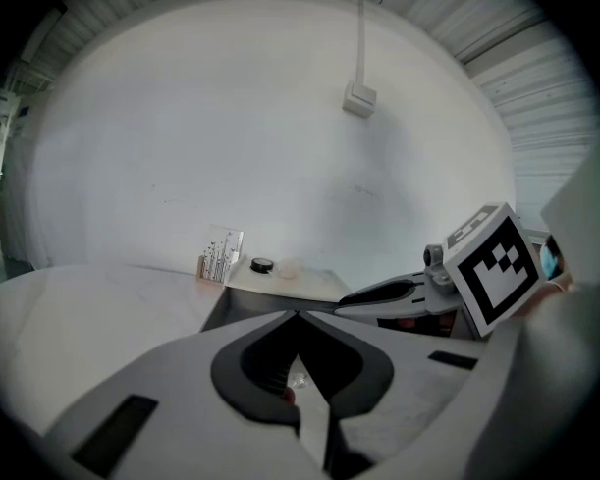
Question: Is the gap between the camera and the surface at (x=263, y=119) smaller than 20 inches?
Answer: Yes

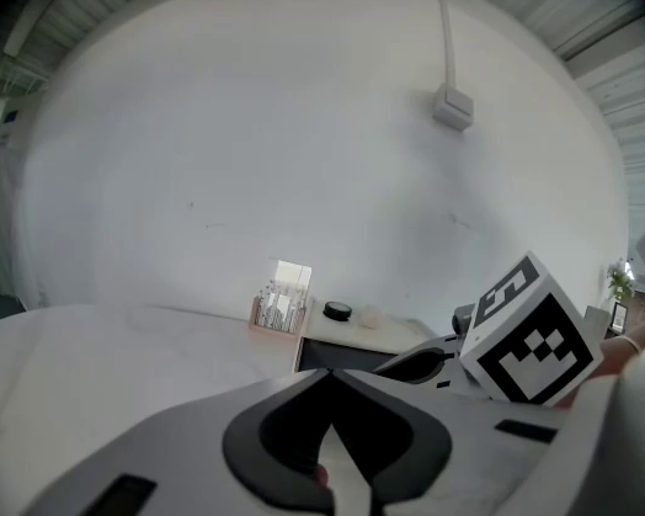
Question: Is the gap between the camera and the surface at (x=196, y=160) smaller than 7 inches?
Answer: No

